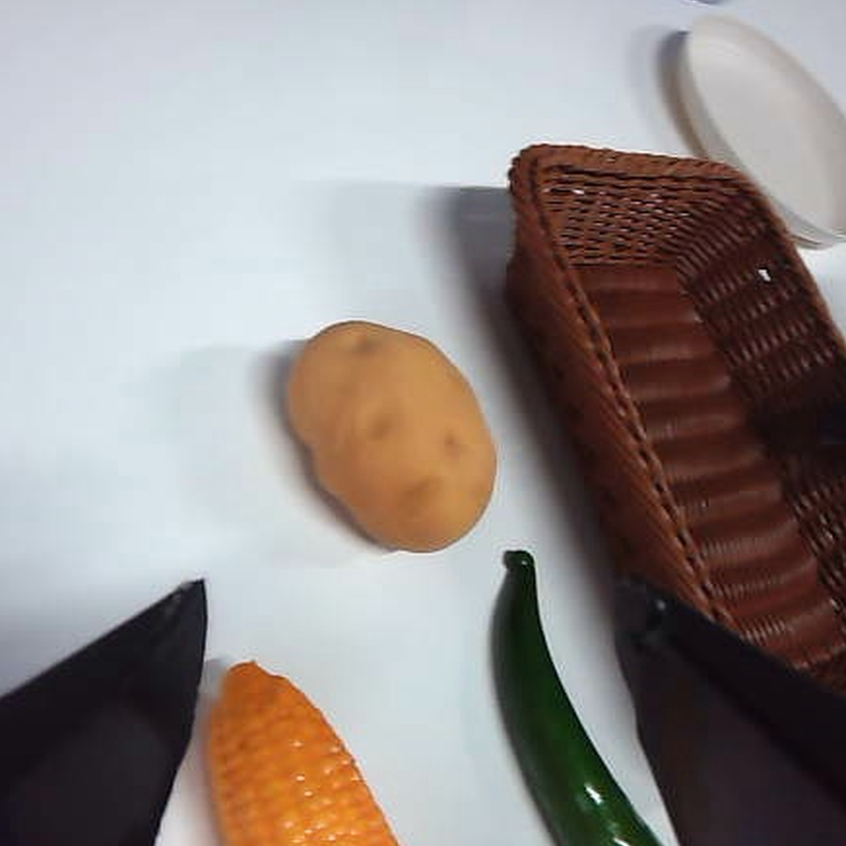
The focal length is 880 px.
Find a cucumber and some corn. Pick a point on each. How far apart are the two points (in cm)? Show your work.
Cucumber: at (563, 742), depth: about 31.8 cm
Corn: at (301, 790), depth: about 24.8 cm
Gap across the image: about 8.6 cm
Depth gap = 31.8 - 24.8 = 7.0 cm
Straight-line distance = sqrt(gap across the image^2 + depth gap^2) = sqrt(8.6^2 + 7.0^2) = 11.1 cm
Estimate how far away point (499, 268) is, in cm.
46.1
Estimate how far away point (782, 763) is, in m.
0.085
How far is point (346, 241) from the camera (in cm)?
41.4
